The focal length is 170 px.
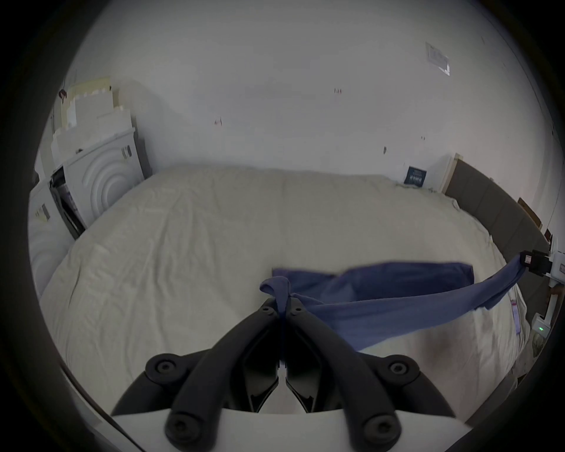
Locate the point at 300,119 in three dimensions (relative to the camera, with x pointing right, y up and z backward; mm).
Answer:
(93, 559, -758)

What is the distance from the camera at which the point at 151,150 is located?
2.838 ft

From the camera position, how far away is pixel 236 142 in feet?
2.792

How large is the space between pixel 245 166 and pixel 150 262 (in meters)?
0.767

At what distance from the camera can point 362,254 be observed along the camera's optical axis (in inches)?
15.37

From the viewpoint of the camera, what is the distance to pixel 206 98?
0.681 m

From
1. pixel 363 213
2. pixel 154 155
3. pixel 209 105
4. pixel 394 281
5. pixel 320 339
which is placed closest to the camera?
pixel 320 339

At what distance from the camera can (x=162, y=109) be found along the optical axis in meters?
0.693

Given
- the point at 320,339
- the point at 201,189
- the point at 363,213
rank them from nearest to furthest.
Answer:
the point at 320,339
the point at 363,213
the point at 201,189

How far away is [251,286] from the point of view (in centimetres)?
31.5

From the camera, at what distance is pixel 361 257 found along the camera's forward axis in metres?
0.384

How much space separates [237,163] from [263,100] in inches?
15.58

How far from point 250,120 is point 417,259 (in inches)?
37.77

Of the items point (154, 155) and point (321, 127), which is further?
point (154, 155)

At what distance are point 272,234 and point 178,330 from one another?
0.312 meters

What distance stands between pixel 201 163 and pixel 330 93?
85.3cm

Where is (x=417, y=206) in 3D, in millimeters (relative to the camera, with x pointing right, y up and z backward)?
(634, 93, -617)

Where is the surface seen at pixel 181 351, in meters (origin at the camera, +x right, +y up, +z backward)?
(-0.173, -0.215, -0.197)

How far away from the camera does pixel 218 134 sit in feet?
2.702

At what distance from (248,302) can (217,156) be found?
2.958 ft

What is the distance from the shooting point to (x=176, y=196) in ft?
1.924

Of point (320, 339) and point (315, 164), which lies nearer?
point (320, 339)
